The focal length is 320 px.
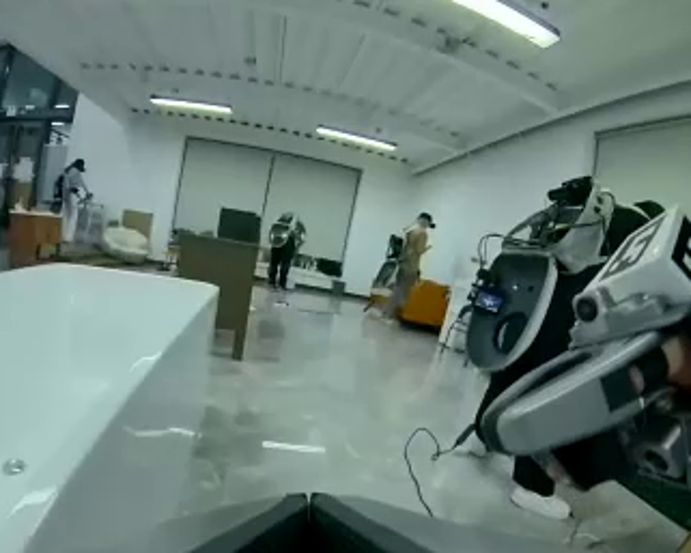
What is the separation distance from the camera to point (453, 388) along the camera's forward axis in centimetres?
242.2

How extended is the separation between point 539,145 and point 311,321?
337.0cm

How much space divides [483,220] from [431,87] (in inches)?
71.02

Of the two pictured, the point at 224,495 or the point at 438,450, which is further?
the point at 438,450

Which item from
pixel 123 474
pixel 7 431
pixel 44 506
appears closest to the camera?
pixel 44 506

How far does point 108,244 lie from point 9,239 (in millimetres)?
2060

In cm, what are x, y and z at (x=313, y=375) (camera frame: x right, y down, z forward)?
(-20.7, 65.2, 206.0)

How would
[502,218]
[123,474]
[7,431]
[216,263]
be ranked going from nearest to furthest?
[123,474]
[7,431]
[216,263]
[502,218]

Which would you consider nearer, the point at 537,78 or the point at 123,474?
the point at 123,474

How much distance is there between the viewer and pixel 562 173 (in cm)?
314.9

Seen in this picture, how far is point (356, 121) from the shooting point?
4.682m

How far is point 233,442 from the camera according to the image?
3.659ft

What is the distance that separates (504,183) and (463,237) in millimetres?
963

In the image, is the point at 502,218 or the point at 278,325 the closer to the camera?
the point at 278,325

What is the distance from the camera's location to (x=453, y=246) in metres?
4.876

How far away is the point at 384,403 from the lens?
186.0cm

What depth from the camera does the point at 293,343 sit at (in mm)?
2671

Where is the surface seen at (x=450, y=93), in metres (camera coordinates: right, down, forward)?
(1.273, -2.202, 3.714)

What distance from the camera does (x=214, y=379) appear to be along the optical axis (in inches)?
64.12

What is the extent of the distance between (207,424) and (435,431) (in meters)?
1.198

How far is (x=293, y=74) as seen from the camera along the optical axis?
154.34 inches

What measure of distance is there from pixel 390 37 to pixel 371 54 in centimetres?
74.9

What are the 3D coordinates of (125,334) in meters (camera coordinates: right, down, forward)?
(-0.896, 0.215, 1.136)
